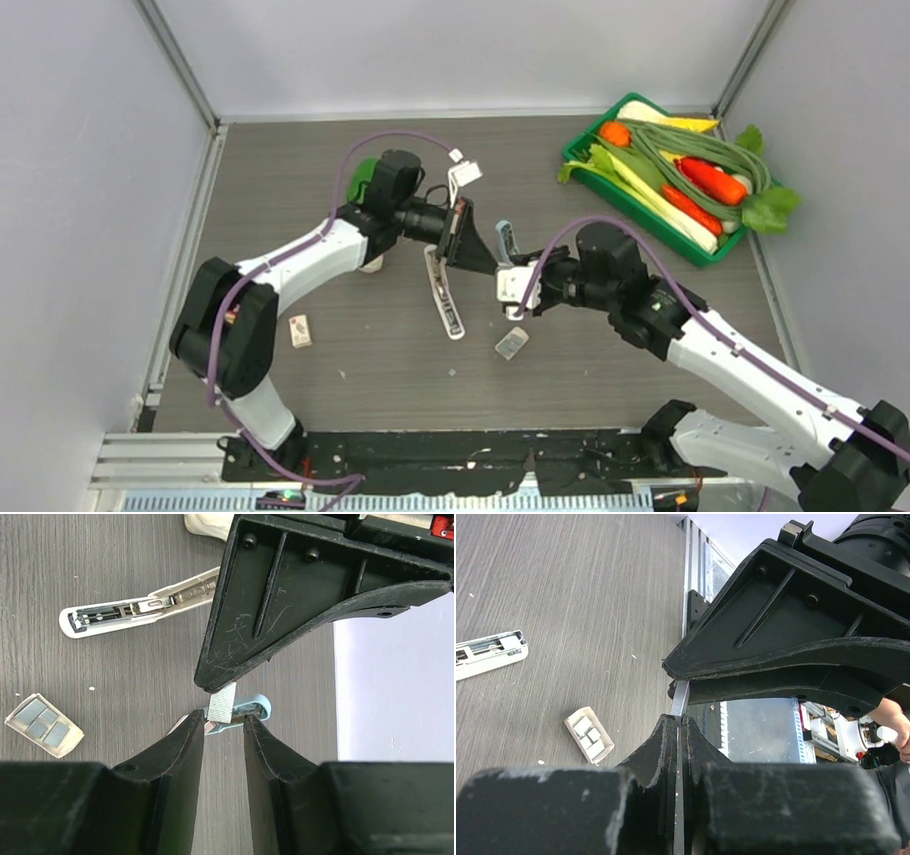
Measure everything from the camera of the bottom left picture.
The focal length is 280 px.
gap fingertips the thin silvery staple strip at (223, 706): 10 millimetres
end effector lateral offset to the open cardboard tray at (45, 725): left by 165 millimetres
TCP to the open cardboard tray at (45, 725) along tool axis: 49 millimetres
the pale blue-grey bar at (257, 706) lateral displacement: right by 33 millimetres
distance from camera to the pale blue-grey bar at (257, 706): 297 millimetres
